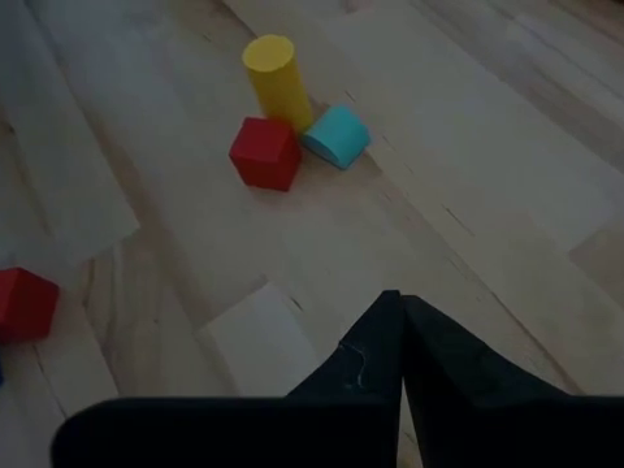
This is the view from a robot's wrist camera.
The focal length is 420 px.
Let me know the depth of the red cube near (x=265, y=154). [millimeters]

Maybe 238 mm.

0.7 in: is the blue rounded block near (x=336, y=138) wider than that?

yes

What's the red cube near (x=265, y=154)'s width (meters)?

roughly 0.043 m

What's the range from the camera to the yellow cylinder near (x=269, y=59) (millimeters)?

Roughly 230 mm.

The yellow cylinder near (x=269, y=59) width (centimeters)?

Somewhere near 2.7 cm.

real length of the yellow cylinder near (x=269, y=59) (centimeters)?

I make the yellow cylinder near (x=269, y=59) about 5.2 cm.

